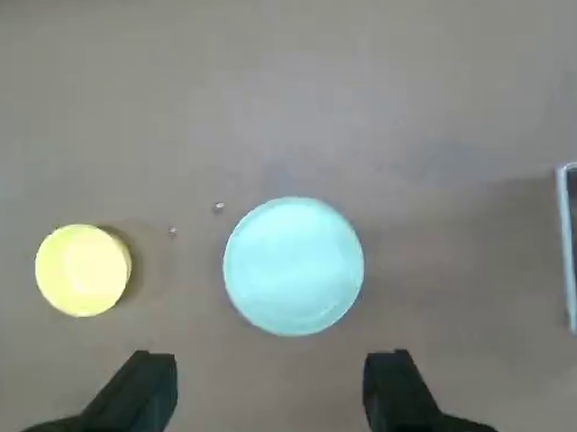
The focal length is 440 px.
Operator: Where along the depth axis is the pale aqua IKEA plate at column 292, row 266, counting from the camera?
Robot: About 59.8 cm
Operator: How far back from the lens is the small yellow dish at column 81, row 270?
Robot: About 60.6 cm
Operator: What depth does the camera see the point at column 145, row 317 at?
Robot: About 61.5 cm
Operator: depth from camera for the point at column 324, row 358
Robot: About 60.9 cm
